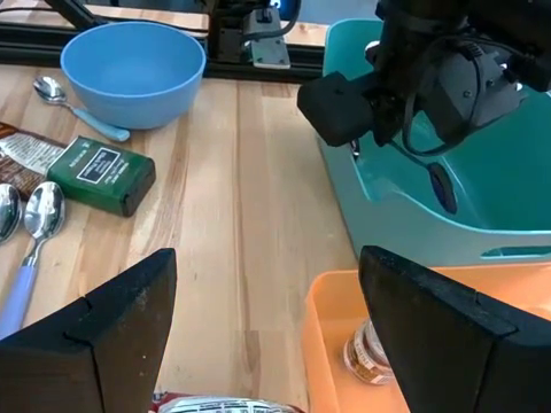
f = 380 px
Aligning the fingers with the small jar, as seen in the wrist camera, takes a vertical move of 126 mm down.
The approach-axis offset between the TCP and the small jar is 105 mm.
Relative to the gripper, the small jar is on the right.
